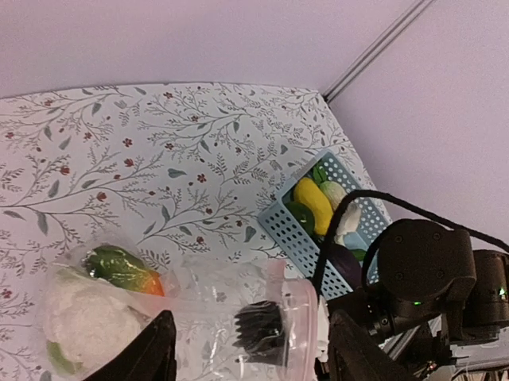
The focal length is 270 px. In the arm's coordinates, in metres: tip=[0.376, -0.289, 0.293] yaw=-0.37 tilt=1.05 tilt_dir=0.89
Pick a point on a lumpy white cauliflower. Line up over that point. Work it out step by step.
Lumpy white cauliflower: at (92, 325)
Where the gripper would land: (148, 323)
Offset right in the image ~ -0.069 m
Offset up in the image ~ -0.013 m
Image right, in the arm's axes = (cos(yaw), sin(yaw)) = (cos(-0.37), sin(-0.37)) = (0.932, -0.362)
Image up, in the arm's axes = (-sin(yaw), cos(yaw)) = (0.362, 0.932)
Move = offset right * image right + offset up * image up = -0.069 * (0.932, -0.362) + (-0.013) * (0.362, 0.932) = (-0.069, 0.013) m
Target = tip + move = (0.376, -0.289) + (-0.069, 0.013) = (0.307, -0.276) m
Length of the move = sqrt((-0.069)**2 + 0.013**2) = 0.070 m
Lined up already (within 0.02 m)? 0.070 >= 0.02, so no
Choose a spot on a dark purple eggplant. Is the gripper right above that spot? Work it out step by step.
Dark purple eggplant: at (343, 261)
Where the gripper would land: (148, 323)
Offset right in the image ~ 0.304 m
Offset up in the image ~ 0.114 m
Image right, in the arm's axes = (cos(yaw), sin(yaw)) = (cos(-0.37), sin(-0.37)) = (0.932, -0.362)
Image up, in the arm's axes = (-sin(yaw), cos(yaw)) = (0.362, 0.932)
Move = offset right * image right + offset up * image up = 0.304 * (0.932, -0.362) + 0.114 * (0.362, 0.932) = (0.325, -0.004) m
Target = tip + move = (0.376, -0.289) + (0.325, -0.004) = (0.701, -0.293) m
Length of the move = sqrt(0.325**2 + (-0.004)**2) = 0.325 m
Lined up (within 0.02 m)? 0.325 >= 0.02, so no
